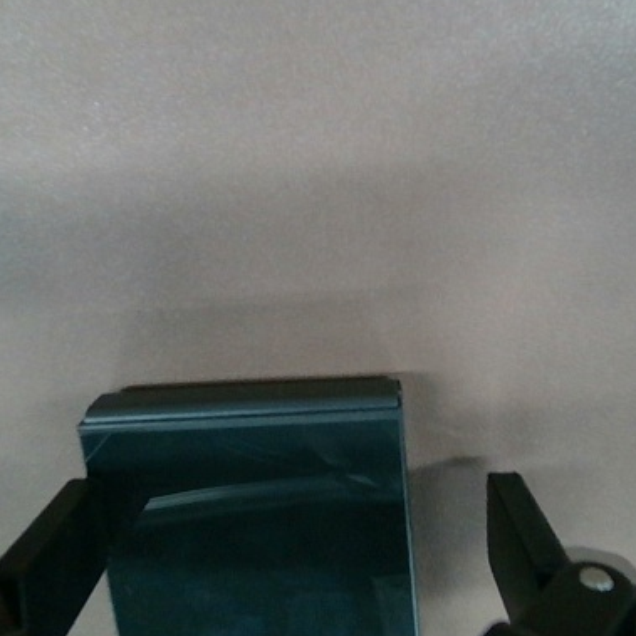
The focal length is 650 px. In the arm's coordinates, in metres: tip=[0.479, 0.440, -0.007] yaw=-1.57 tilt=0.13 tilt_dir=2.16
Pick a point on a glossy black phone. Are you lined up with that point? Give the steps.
Glossy black phone: at (244, 517)
Spot straight below the gripper: (296, 487)
Error right in the picture ≈ -0.008 m
Error up in the picture ≈ 0.005 m (measured in the arm's xy plane; from this camera angle, the point appears below the landing spot)
Picture right, in the arm's axes = (cos(yaw), sin(yaw)) = (cos(-1.57), sin(-1.57)) = (0.001, -1.000)
Picture up, in the arm's axes = (-sin(yaw), cos(yaw)) = (1.000, 0.001)
Move = error right × picture right + error up × picture up = -0.008 × (0.001, -1.000) + 0.005 × (1.000, 0.001) = (0.005, 0.008) m
Goal = tip + move = (0.479, 0.440) + (0.005, 0.008) = (0.484, 0.448) m
Distance to move = √(0.005² + 0.008²) = 0.009 m
Lined up (within 0.02 m)? 0.009 < 0.02, so yes
